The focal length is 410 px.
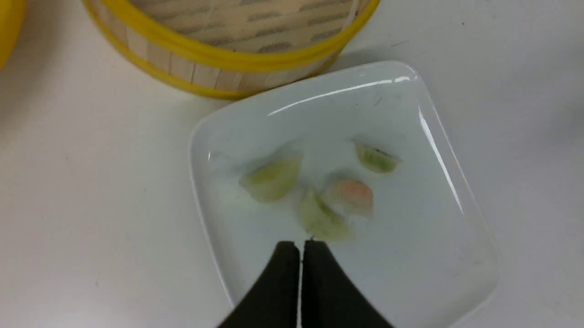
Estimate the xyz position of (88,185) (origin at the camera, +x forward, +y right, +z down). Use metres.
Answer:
(0.307, -0.152, 0.012)

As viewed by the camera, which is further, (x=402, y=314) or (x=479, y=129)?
(x=479, y=129)

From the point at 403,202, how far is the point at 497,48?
22.4cm

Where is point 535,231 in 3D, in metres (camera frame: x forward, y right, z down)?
(0.423, 0.247, 0.064)

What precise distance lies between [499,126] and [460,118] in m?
0.049

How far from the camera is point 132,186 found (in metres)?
0.316

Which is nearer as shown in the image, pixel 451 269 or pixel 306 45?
pixel 306 45

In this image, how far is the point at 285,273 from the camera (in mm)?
94

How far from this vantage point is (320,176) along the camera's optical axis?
1.174 ft

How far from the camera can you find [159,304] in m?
0.304

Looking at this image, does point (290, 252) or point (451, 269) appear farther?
point (451, 269)

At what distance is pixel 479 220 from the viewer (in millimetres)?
398

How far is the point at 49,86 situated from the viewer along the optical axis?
31.4cm

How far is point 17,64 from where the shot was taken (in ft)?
1.018

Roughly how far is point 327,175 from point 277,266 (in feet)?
0.869

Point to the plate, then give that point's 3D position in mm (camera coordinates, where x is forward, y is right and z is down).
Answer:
(410, 254), at (371, 105, 77)

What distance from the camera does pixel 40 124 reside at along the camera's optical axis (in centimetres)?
30.6

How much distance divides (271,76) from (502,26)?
1.030 feet
